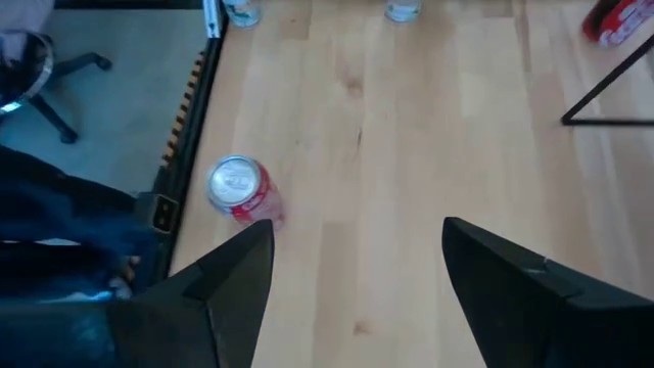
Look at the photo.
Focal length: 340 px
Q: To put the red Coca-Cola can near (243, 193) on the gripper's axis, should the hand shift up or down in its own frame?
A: Down.
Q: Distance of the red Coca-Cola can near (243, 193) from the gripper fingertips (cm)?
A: About 23.2 cm.
